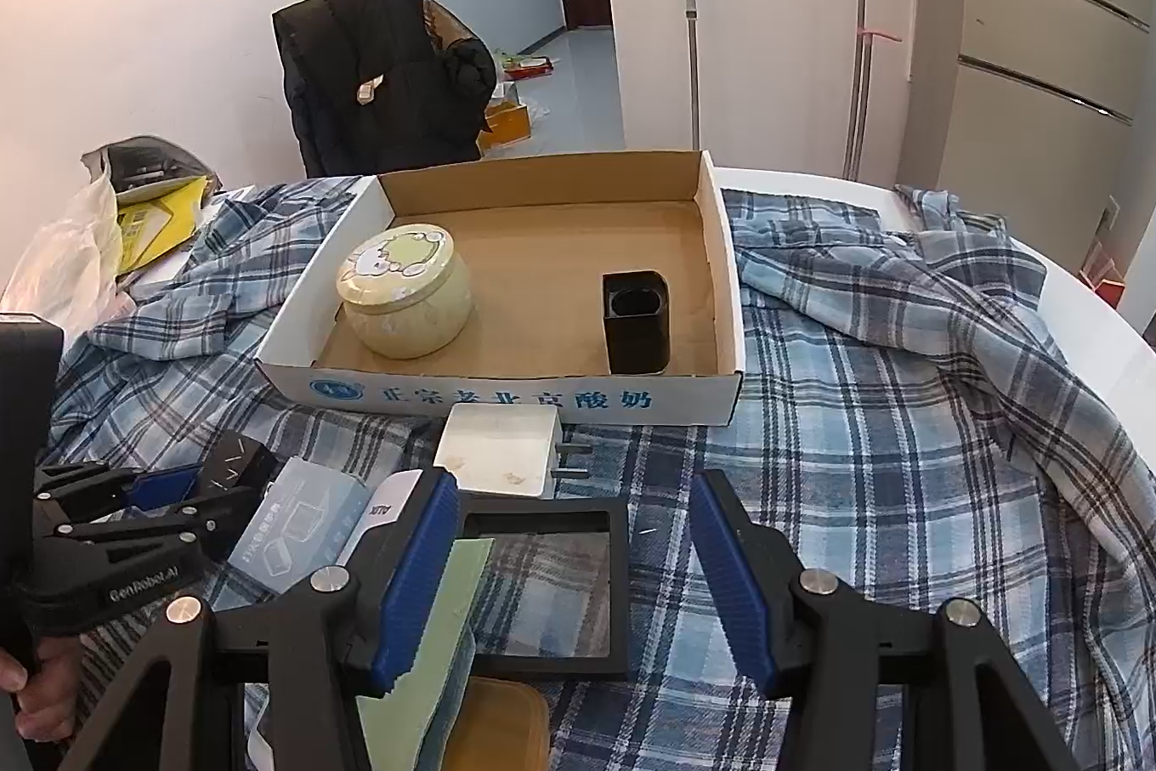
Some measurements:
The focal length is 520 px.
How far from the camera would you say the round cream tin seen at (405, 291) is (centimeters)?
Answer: I'd estimate 24.8 cm.
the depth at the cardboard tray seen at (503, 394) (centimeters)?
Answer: Close to 22.1 cm.
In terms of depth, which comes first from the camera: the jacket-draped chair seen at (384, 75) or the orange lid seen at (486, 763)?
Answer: The orange lid is closer to the camera.
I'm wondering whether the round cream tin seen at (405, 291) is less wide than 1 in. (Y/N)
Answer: N
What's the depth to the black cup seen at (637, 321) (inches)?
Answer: Around 8.9 in.
